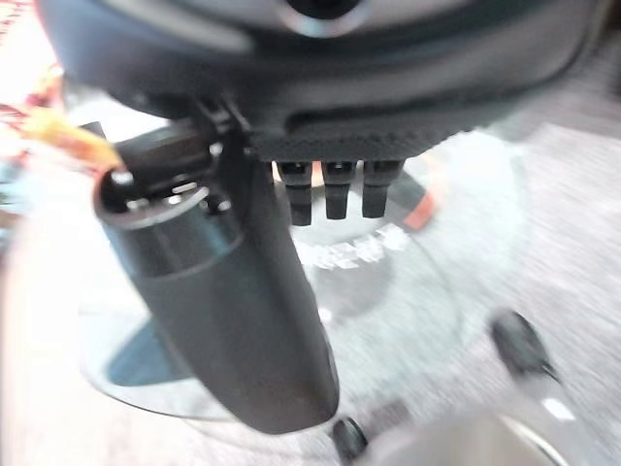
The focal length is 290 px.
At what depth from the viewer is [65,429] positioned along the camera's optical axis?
3.042 ft

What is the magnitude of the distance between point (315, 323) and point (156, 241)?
2.11 inches

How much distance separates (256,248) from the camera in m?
0.065

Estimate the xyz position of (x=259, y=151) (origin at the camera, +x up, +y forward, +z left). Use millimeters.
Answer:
(21, 68, 11)

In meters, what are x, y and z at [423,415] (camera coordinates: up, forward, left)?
(-0.327, 0.546, -0.218)

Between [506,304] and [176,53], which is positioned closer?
[176,53]

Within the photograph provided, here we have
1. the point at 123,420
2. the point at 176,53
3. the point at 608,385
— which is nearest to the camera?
the point at 176,53

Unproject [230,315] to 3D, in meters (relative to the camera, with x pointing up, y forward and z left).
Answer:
(-0.017, 0.066, 0.017)

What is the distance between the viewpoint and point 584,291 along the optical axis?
0.504 m

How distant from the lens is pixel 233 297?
64mm

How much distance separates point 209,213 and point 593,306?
0.678 m

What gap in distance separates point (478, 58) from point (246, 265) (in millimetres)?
55

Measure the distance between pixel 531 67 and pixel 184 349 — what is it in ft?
0.290

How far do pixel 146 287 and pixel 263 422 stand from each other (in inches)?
2.30

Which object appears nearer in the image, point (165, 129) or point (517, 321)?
point (165, 129)

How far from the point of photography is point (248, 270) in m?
0.065

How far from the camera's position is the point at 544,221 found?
0.566 m

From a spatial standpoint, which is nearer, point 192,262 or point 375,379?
point 192,262

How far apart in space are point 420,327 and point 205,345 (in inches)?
9.51

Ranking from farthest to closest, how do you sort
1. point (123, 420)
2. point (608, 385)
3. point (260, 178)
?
point (123, 420), point (608, 385), point (260, 178)

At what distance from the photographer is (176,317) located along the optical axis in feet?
0.212

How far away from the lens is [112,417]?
35.11 inches

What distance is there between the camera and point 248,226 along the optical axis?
0.206 feet
